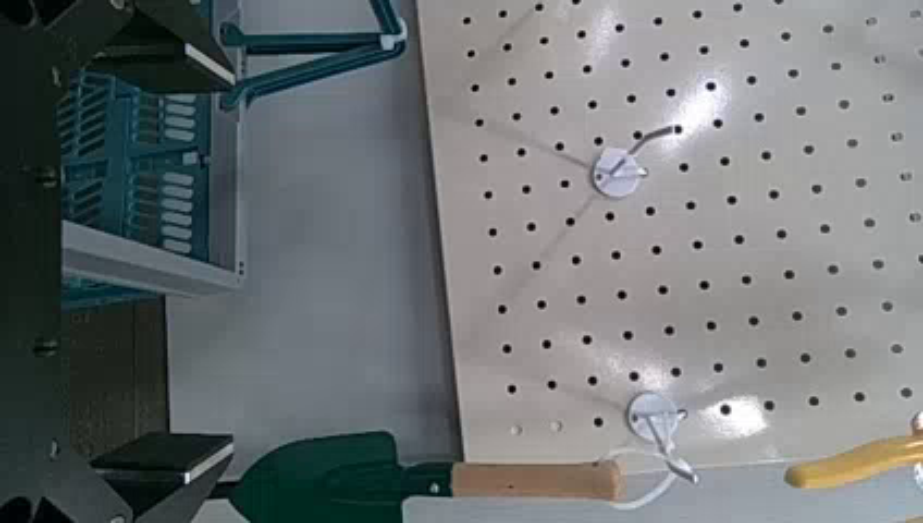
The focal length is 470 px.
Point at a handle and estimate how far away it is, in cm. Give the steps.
Pixel: (588, 480)
Opposite edges: (453, 481), (621, 481)
Apparent span = 621 - 453 = 168 px
Real span ≈ 8.7 cm
Distance = focal length × real span / apparent span = 470 × 8.7 / 168 = 24.3 cm
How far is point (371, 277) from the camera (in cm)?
39.4
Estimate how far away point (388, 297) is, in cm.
39.1
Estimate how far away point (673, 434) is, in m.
0.326
